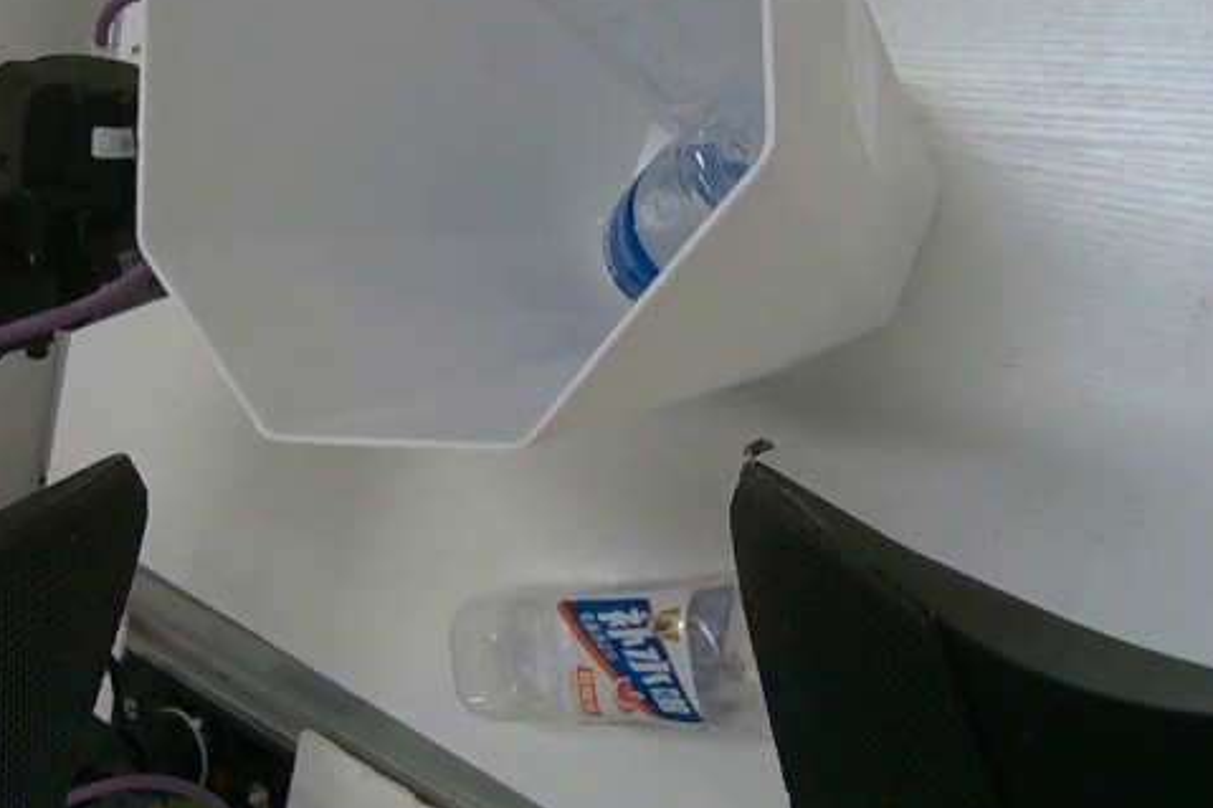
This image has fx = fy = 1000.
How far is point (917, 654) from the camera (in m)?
0.086
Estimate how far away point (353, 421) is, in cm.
29.1
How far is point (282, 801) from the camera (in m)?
0.673
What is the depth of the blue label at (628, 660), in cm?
44.7
